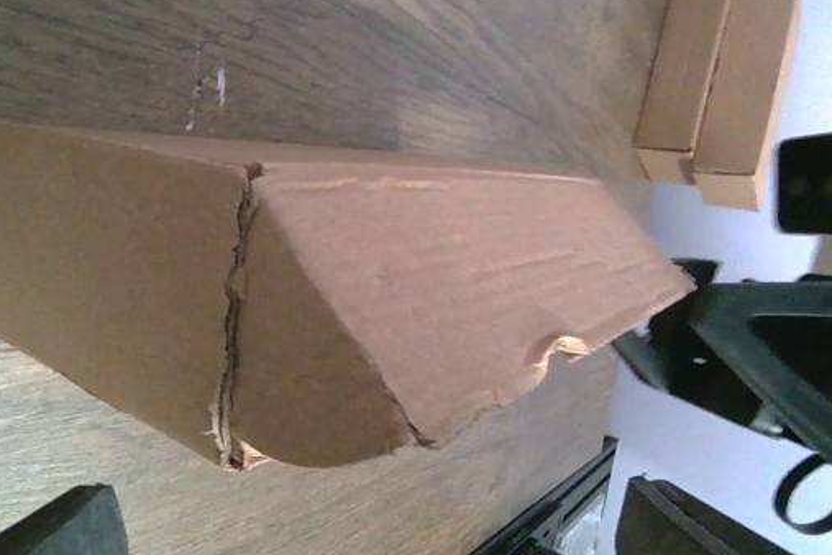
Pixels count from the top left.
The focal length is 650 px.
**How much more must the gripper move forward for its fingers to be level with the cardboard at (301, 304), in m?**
0.013 m

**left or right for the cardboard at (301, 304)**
left

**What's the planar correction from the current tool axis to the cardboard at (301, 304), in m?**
0.010 m left, 0.029 m up

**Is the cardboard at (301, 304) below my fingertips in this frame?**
no

